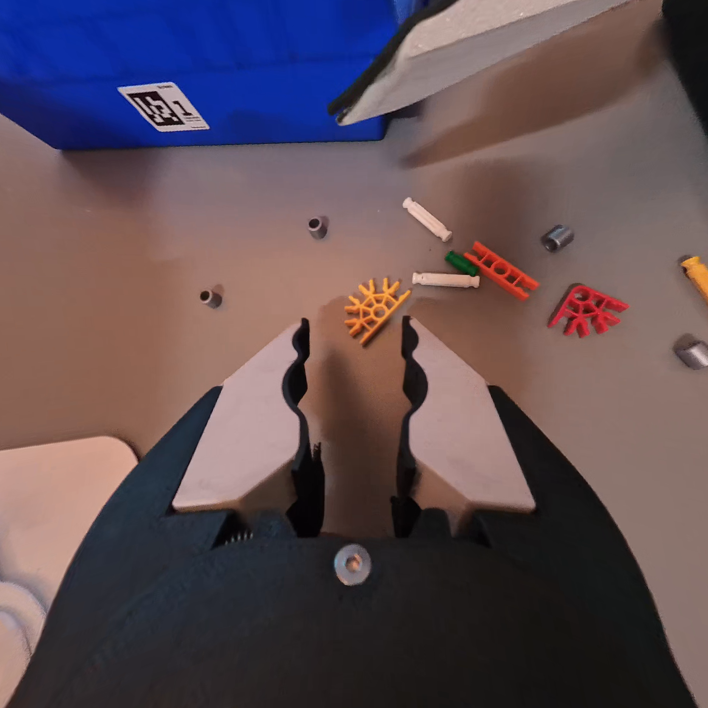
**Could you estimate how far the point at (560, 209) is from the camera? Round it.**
about 16 centimetres

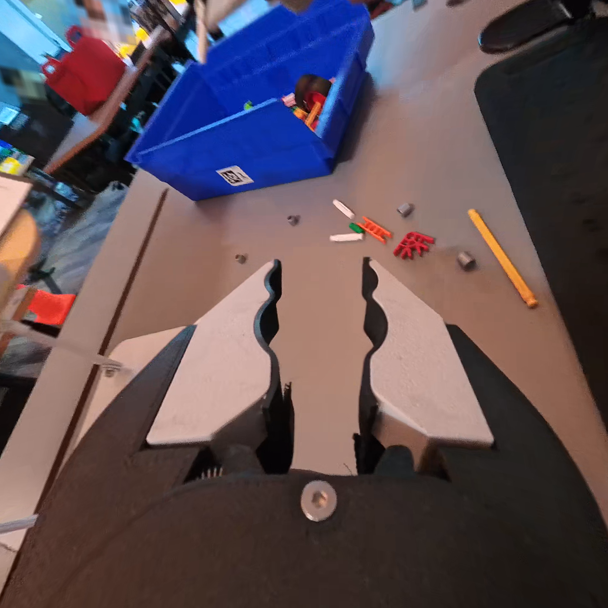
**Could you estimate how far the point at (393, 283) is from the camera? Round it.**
about 11 centimetres

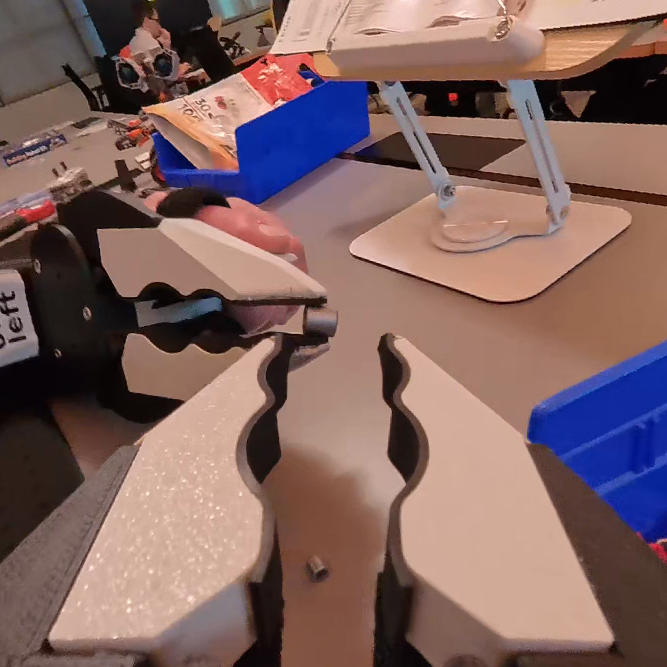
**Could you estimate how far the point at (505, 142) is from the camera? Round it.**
about 70 centimetres

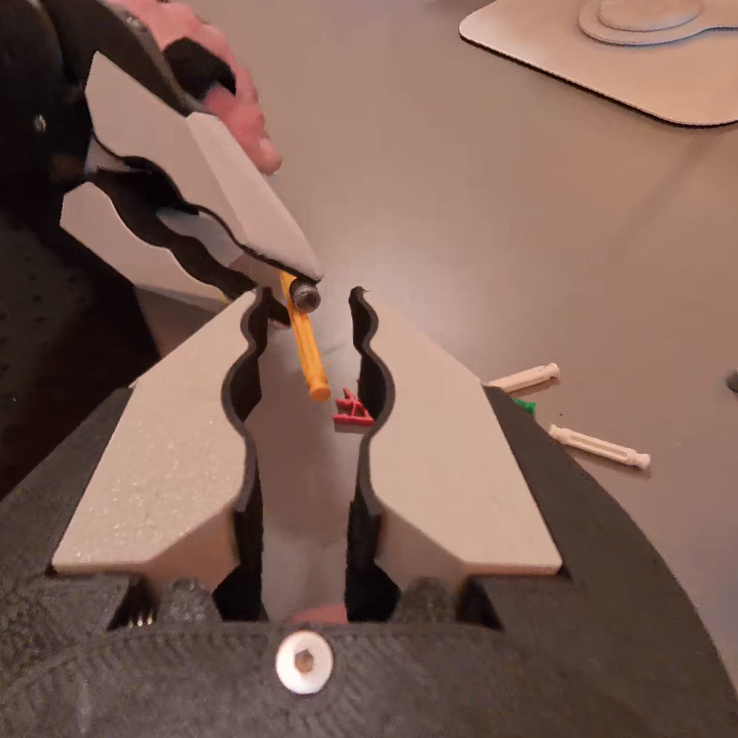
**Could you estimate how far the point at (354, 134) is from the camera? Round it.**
about 33 centimetres

